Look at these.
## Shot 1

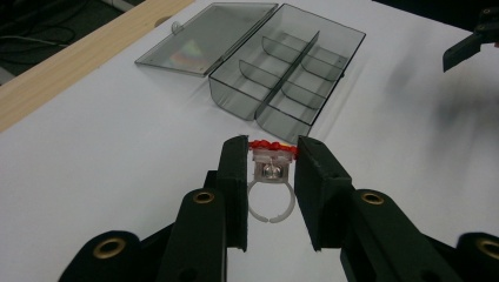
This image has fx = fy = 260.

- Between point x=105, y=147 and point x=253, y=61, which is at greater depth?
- point x=253, y=61
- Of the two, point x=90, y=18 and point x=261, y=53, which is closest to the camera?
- point x=261, y=53
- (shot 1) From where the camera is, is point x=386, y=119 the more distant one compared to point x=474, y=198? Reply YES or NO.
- YES
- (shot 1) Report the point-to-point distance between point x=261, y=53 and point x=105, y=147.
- 231 mm
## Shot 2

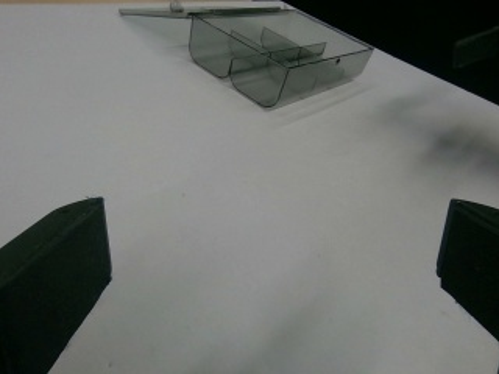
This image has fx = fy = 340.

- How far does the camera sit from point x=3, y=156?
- 202 mm
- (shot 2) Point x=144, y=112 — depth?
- 270 mm
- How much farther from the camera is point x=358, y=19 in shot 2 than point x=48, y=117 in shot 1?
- 312 mm
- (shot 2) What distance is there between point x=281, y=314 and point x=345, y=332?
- 35 mm
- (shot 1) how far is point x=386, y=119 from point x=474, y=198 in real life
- 121 mm
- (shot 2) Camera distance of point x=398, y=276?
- 213 mm
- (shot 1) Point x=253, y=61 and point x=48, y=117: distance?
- 256 mm
